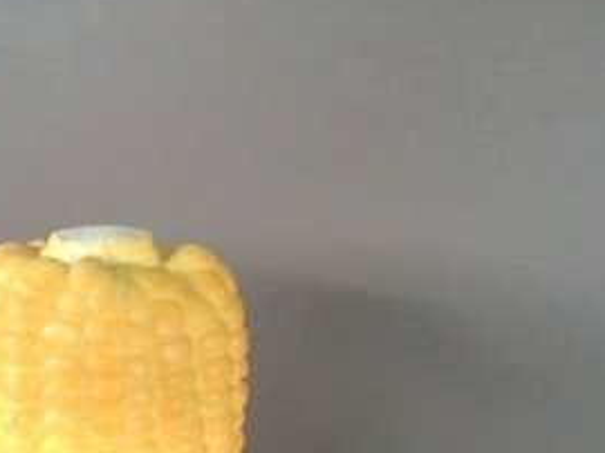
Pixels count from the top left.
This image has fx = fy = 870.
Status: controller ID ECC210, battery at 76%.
Question: What's the spatial distance between the point at (x=45, y=25) and the corn at pixel (x=101, y=404)? Give it in inches.
Answer: 7.0

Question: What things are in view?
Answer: A piece of yellow corn on the cob, or a replica of one, is in view against a plain grey surface.

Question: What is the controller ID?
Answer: The controller ID is ECC210.

Question: i need the depth for the corn at pixel (x=101, y=404)
Give it in inches.
Answer: 5.2

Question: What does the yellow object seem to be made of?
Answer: It looks like kernels on a cob, though it could be a moulded plastic replica.

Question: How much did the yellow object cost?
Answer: I can't tell what it cost from the photo.

